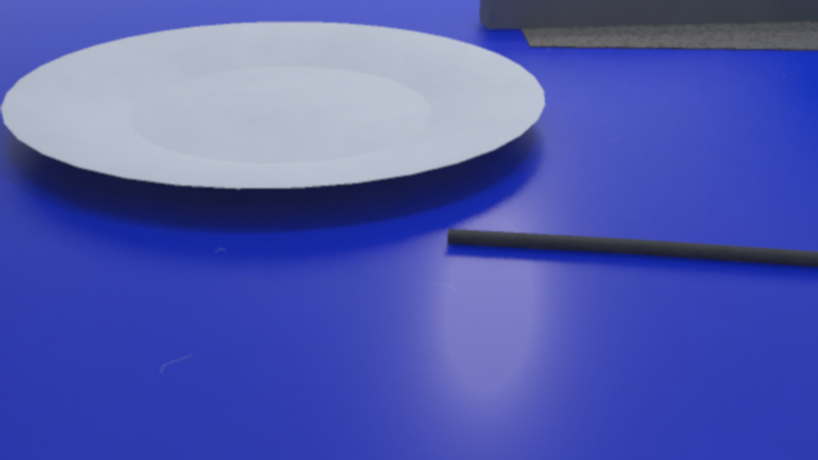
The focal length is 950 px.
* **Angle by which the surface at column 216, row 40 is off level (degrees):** 10
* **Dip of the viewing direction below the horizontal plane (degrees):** 26
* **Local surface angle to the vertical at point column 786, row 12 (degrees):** 0
